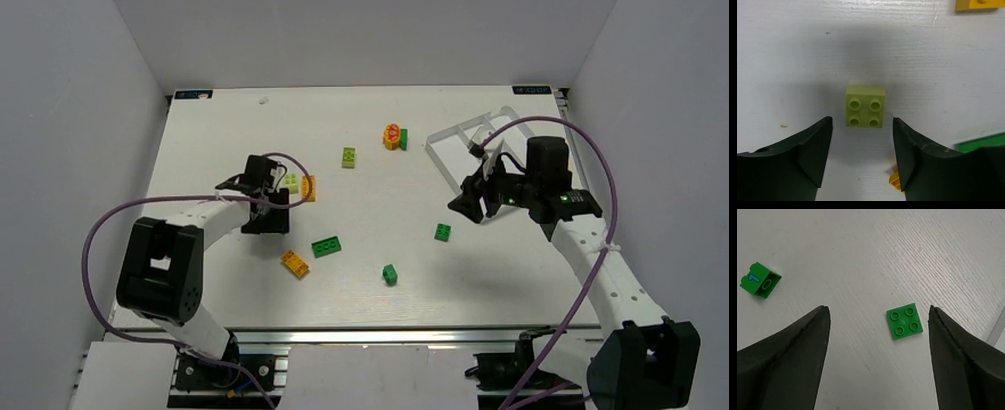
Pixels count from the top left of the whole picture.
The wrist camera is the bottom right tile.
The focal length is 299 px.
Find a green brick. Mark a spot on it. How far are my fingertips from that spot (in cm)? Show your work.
Where the fingertips would meet: pixel (878, 314), depth: about 14.9 cm
Green brick: pixel (905, 321), depth: about 30.9 cm
Forward = object depth - fingertip depth = 30.9 - 14.9 = 16.0 cm
Right of the fingertips: about 2.1 cm
Down from the fingertips: about 2.5 cm
Straight-line distance = sqrt(forward^2 + right^2 + down^2) = sqrt(16.0^2 + 2.1^2 + 2.5^2) = 16.3 cm
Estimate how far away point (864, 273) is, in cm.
34.1
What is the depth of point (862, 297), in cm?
33.6
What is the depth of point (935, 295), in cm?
33.2
